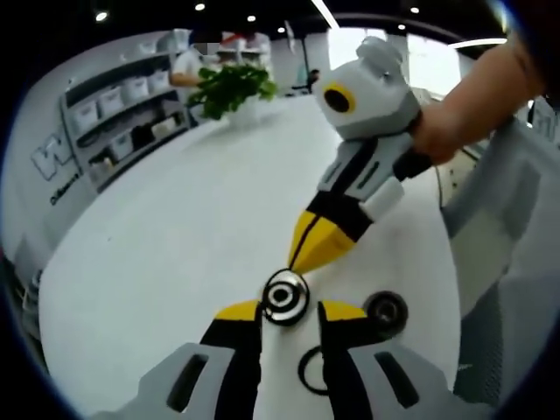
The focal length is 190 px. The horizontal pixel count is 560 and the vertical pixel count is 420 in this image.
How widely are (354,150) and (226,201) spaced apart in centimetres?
22.0

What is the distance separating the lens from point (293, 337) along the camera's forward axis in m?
0.132

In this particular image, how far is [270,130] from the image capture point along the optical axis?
22.88 inches

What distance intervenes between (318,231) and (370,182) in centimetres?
4.9

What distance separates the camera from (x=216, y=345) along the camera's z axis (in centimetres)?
6.4

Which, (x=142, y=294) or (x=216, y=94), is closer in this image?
(x=142, y=294)

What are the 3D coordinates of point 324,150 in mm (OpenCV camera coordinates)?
(86, -147, 398)

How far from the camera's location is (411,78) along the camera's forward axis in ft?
9.584

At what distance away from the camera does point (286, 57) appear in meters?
3.518

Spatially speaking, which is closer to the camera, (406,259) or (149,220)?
(406,259)

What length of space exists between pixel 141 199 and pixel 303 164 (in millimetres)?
424

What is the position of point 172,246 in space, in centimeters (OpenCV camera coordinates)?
(-16.7, 4.6, 23.5)

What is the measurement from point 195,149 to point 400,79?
677mm

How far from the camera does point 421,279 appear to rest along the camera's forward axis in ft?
0.477

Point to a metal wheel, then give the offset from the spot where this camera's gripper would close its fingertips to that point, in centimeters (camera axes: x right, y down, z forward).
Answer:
(285,297), offset (-0.4, 0.9, 2.6)

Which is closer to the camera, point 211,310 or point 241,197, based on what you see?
point 211,310

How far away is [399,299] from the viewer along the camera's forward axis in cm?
11.9

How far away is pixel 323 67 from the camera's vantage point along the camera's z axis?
12.024 ft
